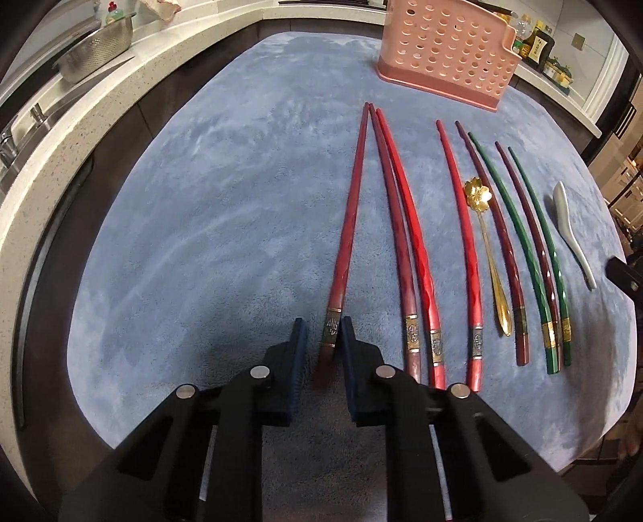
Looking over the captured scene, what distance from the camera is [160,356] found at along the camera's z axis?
0.111 meters

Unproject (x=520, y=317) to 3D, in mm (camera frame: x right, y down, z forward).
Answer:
(131, 38, 122)

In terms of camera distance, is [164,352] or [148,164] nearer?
[164,352]

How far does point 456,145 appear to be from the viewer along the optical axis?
192mm

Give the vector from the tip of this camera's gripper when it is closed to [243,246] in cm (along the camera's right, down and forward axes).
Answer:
(-4.6, -4.3, 0.9)

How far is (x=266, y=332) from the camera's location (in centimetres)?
12.1

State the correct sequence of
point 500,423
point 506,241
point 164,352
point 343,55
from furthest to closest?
point 343,55
point 506,241
point 164,352
point 500,423

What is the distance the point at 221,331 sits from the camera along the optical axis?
0.119 m

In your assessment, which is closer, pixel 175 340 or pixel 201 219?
pixel 175 340

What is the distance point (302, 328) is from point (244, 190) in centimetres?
10.1

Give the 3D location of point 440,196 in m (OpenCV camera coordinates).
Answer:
(0.087, -0.047, 0.162)

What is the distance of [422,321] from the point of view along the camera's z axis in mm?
125

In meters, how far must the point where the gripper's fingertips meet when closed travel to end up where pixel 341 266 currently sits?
0.034

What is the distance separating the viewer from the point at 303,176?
0.535 feet

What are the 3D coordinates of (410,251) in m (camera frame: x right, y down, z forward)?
(0.053, -0.005, 0.143)

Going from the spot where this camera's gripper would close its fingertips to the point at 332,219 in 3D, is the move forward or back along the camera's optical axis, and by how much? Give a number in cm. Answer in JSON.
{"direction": "forward", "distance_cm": 1.9}

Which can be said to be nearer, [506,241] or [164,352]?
[164,352]

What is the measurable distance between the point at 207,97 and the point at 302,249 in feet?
0.763

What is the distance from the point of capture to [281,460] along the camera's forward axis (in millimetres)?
93

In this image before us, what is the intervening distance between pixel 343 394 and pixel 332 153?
16.0cm

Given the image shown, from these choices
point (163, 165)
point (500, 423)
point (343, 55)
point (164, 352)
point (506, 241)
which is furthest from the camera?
point (343, 55)

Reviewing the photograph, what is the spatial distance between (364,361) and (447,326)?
6.8cm

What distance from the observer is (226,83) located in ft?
0.759

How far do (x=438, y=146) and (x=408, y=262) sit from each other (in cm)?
12.8

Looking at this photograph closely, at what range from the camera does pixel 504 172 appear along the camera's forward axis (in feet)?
0.605

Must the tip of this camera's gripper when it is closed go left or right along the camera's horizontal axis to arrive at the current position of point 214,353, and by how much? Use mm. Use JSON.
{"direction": "left", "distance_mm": 56}

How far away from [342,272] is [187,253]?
3.73 inches
